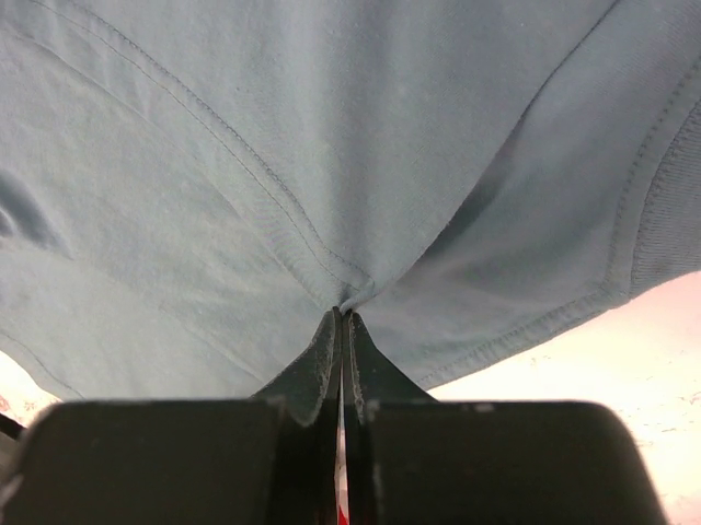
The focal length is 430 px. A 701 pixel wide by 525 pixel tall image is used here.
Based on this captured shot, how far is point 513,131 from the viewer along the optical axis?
0.444 feet

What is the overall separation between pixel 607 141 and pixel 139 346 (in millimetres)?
255

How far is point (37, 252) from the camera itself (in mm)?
234

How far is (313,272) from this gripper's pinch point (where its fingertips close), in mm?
39

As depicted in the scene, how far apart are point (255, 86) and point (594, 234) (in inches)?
5.09

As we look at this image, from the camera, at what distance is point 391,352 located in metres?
0.199

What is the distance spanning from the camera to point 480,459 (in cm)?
3.1

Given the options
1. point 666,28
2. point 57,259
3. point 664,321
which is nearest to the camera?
point 666,28

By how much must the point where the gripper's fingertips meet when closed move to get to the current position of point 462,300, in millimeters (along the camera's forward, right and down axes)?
(26, 49, -6)

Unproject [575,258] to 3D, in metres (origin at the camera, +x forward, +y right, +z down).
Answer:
(0.152, 0.081, -0.002)

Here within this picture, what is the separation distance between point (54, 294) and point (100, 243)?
0.227 ft

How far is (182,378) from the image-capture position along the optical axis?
0.261 m

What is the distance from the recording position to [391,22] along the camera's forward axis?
0.418ft

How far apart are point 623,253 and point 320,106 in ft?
0.377

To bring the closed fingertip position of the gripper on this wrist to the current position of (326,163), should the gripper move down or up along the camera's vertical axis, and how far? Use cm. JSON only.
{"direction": "up", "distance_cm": 5.7}

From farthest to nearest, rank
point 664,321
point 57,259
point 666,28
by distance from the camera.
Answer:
point 57,259, point 664,321, point 666,28

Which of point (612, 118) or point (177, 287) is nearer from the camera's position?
point (612, 118)

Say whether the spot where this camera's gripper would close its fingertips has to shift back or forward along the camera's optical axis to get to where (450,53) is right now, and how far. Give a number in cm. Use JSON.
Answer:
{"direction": "back", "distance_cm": 2.1}

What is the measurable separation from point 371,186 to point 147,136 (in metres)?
0.098

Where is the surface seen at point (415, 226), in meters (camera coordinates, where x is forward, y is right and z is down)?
(0.159, 0.025, -0.014)

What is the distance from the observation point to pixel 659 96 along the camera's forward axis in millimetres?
122

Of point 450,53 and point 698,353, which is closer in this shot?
point 450,53

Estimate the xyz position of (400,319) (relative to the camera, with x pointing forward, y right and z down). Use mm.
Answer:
(189, 23, 25)

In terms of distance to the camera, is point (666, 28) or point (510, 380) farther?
point (510, 380)

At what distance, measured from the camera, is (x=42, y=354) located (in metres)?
0.298

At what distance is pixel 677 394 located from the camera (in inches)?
6.73

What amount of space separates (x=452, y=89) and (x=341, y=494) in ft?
0.381
